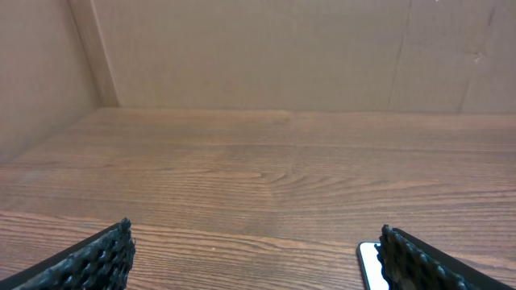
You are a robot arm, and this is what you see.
### State the up/down offset of the phone from the gripper's pointing line in the gripper frame.
Down by 15 cm

### How far left or right should I steer the arm to line up with the phone?
Right by 11 cm

### Along the line the hand is pointing, how far ahead of the fingertips does the phone lie?
11 cm

